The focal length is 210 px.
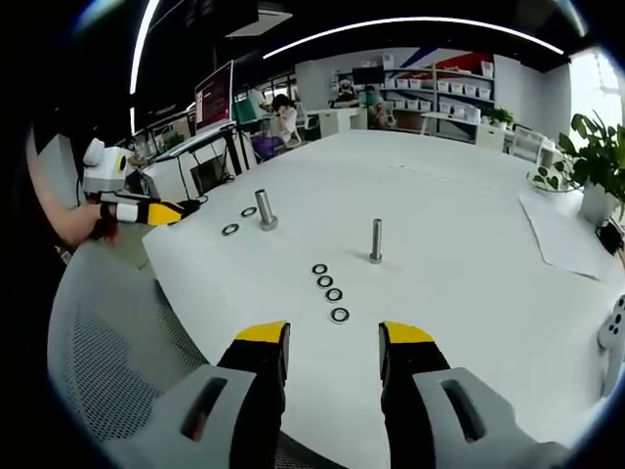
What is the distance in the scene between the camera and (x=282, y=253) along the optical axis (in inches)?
11.57

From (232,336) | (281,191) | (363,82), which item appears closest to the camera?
(232,336)

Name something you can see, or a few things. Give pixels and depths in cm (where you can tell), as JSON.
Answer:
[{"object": "thin threaded stud", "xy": [375, 240], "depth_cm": 24.0}, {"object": "white table", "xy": [459, 195], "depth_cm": 37.1}, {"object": "grey mesh chair", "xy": [108, 352]}]

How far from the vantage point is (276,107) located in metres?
2.13

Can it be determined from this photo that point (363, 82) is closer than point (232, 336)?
No

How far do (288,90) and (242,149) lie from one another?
163.82 inches

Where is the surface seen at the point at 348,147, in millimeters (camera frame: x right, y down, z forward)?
(86, -340, 758)

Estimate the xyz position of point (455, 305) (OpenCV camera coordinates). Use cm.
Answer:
(14.2, 7.9, 18.5)

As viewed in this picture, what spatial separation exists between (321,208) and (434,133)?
186.26 inches

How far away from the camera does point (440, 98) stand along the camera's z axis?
337.3cm

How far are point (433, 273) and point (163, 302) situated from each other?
0.39m

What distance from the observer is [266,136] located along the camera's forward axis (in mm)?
2200

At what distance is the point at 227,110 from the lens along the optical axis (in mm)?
572

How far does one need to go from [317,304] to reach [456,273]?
0.17 metres

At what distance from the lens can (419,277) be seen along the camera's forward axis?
0.23 metres

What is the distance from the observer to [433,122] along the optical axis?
3.69 m

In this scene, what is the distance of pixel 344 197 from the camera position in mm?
409

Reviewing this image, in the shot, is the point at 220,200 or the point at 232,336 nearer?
the point at 232,336
